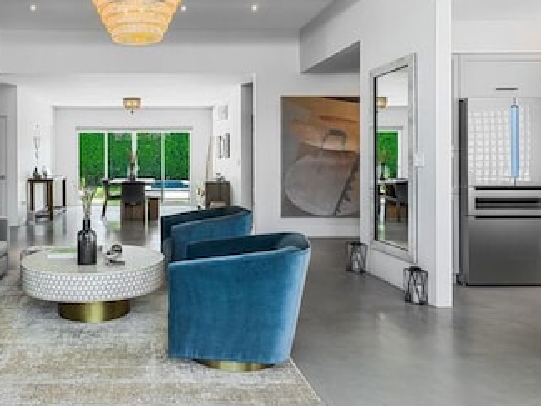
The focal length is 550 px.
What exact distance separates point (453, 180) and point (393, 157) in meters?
0.62

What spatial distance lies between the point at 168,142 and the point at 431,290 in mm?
11312

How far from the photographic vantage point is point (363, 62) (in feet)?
20.5

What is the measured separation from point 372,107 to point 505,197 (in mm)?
1567

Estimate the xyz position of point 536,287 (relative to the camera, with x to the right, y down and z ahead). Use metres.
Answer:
(2.56, 0.79, 5.96)

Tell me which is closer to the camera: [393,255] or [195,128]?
[393,255]

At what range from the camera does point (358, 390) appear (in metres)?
3.24

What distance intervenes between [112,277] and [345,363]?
1650 millimetres

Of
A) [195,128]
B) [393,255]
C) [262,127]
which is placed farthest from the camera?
[195,128]

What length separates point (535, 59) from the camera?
5.84m

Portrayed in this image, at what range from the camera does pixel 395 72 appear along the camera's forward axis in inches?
216

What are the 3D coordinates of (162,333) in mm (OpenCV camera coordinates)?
(-781, 917, 3939)

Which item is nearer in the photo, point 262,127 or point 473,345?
point 473,345

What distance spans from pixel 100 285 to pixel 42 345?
1.77ft

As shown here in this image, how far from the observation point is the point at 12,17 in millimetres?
6953

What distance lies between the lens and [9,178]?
948 cm

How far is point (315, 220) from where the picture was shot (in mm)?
9031

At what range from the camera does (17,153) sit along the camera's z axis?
9.66 metres

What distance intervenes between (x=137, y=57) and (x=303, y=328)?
18.4 feet

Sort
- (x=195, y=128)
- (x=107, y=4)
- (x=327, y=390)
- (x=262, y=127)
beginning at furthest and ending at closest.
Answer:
(x=195, y=128), (x=262, y=127), (x=107, y=4), (x=327, y=390)

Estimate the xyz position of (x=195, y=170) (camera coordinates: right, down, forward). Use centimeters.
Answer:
(-214, -93, 1529)

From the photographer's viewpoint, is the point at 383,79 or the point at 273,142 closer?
the point at 383,79

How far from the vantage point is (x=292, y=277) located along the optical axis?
3.20m
